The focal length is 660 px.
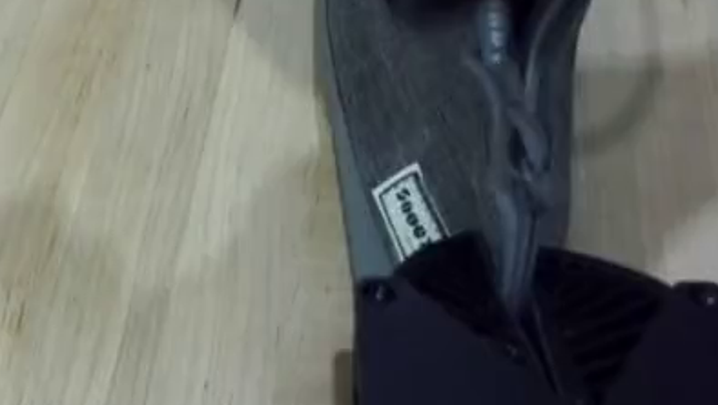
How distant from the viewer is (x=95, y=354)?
248 mm

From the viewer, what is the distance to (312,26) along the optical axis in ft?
1.030

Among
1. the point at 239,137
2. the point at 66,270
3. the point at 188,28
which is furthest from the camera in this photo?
the point at 188,28

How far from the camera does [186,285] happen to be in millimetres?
260

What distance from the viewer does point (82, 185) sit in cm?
27.8

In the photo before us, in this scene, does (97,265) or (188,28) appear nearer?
(97,265)

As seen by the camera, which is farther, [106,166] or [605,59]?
[605,59]

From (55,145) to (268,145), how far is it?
93mm

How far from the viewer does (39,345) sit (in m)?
0.250

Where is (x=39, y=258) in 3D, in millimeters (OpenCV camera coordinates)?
(-129, 22, 264)

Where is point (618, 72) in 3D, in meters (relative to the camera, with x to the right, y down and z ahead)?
(0.118, -0.059, 0.306)

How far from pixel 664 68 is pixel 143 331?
254mm

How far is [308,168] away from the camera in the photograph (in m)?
0.282

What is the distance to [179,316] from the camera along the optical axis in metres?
0.255

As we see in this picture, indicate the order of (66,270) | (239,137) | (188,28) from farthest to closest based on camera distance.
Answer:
(188,28), (239,137), (66,270)

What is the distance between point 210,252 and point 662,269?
180 mm

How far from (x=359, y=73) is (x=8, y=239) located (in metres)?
0.162

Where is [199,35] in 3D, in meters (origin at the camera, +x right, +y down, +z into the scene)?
(-0.075, -0.078, 0.311)

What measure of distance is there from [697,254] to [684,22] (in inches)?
4.63

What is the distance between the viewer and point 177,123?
0.955ft

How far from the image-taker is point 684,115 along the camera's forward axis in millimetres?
296

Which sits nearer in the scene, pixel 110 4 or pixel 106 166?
pixel 106 166

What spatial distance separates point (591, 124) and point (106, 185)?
211 millimetres
